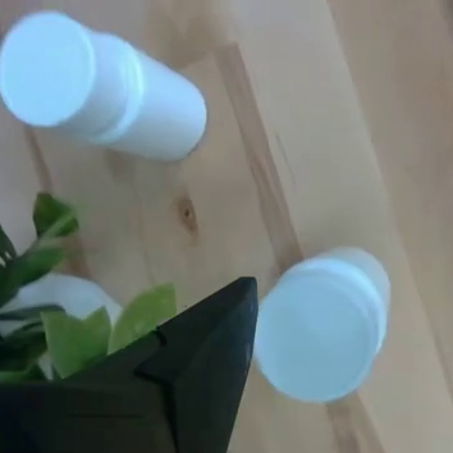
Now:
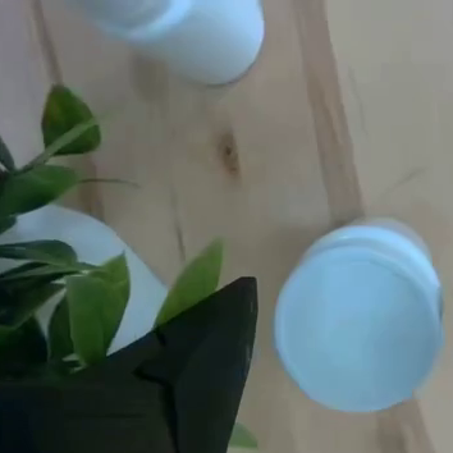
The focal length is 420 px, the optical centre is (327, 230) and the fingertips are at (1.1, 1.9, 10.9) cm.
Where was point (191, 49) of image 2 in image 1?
[149, 139]
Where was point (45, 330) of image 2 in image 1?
[48, 374]
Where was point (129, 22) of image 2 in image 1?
[98, 130]
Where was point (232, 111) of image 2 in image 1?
[187, 181]
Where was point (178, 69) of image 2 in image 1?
[141, 155]
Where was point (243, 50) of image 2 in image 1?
[191, 132]
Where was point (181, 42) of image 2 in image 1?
[138, 139]
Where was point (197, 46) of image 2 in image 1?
[154, 136]
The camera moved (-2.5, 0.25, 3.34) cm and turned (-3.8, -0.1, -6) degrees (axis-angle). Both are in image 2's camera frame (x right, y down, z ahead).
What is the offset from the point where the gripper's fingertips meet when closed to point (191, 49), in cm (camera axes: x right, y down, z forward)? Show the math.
Same point in image 1: (149, 139)
Lens distortion: small
With the camera's turn undone = (149, 139) rotated by (3.8, 0.1, 6) degrees = (159, 91)
Parallax in y = 91 - 49 = 42 px
Pixels from centre = 91 - 230 = -139 px
Depth = (focal length * move down - pixels from centre * move ahead) / parallax = (420 * 0.25 - (-139) * 3.34) / 42 = (105 - (-464.26)) / 42 = 569.26 / 42 = 13.6 cm
Right of the camera = (x - centre x) * depth / focal length = (191 - 327) * 13.6 / 420 = -4.4 cm
Down from the camera = (y - centre y) * depth / focal length = (49 - 230) * 13.6 / 420 = -5.9 cm
Offset = (right, down, depth) - fingertips = (-4.4, -5.9, 13.6) - (1.1, 1.9, 10.9) = (-5.5, -7.8, 2.7) cm
Between the fingers? no
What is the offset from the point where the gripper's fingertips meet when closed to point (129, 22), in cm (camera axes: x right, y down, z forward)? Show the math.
Same point in image 1: (98, 130)
Lens distortion: small
With the camera's turn undone = (98, 130) rotated by (3.8, 0.1, 6) degrees = (108, 76)
Parallax in y = 76 - 22 = 54 px
Pixels from centre = 76 - 230 = -154 px
Depth = (focal length * move down - pixels from centre * move ahead) / parallax = (420 * 0.25 - (-154) * 3.34) / 54 = (105 - (-514.36)) / 54 = 619.36 / 54 = 11.5 cm
Right of the camera = (x - centre x) * depth / focal length = (129 - 327) * 11.5 / 420 = -5.4 cm
Down from the camera = (y - centre y) * depth / focal length = (22 - 230) * 11.5 / 420 = -5.7 cm
Offset = (right, down, depth) - fingertips = (-5.4, -5.7, 11.5) - (1.1, 1.9, 10.9) = (-6.5, -7.6, 0.6) cm
Between the fingers? no
